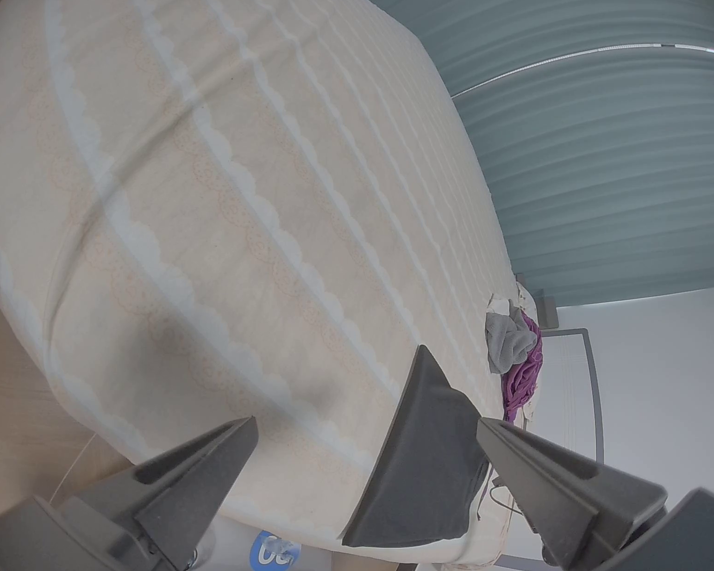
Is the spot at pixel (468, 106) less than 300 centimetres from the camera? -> yes
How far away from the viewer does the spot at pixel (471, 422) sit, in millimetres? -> About 350 millimetres.
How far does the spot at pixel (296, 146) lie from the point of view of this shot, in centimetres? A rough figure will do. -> Roughly 19 centimetres from the viewpoint.
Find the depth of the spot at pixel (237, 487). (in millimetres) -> Maybe 103 millimetres.
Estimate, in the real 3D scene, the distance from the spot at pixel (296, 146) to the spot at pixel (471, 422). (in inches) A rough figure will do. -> approx 18 inches
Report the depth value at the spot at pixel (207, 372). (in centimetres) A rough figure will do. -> Maybe 11 centimetres.
